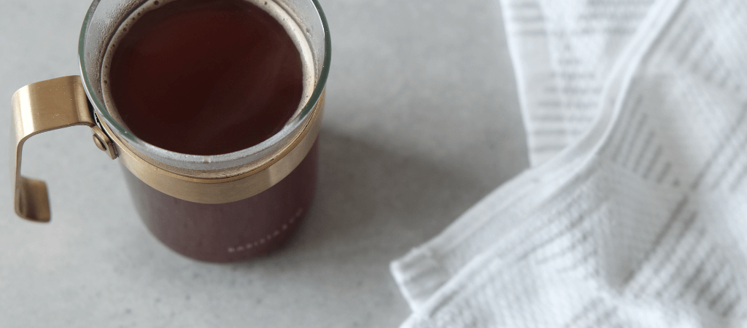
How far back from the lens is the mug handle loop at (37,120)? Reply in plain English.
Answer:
In camera coordinates, the mug handle loop at (37,120) has a depth of 30 cm.
